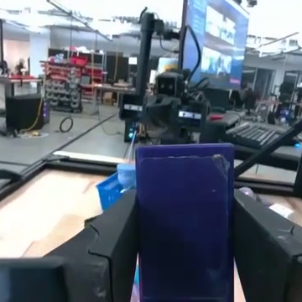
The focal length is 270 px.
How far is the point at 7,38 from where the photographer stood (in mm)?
4949

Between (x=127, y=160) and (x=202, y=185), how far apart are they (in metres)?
0.807

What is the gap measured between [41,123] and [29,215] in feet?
14.277

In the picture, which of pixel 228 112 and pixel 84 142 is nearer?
pixel 228 112

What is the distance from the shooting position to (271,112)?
467.2cm

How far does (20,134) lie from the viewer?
4218 millimetres

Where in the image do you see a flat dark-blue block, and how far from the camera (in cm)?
(184, 220), 9.0 cm

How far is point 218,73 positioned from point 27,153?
289.3cm

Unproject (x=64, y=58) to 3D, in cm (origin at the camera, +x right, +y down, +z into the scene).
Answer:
(-163.2, -176.3, 521.1)

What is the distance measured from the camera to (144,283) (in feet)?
0.296

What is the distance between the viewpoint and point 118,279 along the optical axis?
66mm

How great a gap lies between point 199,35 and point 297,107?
4308mm

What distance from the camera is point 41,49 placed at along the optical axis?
5.089 m

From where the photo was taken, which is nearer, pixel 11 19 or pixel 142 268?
pixel 142 268

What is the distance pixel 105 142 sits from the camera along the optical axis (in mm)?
4227

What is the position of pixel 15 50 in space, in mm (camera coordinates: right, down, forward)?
(-2472, -1831, 5014)

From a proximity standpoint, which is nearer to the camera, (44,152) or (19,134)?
(44,152)

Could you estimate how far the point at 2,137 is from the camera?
3974 millimetres
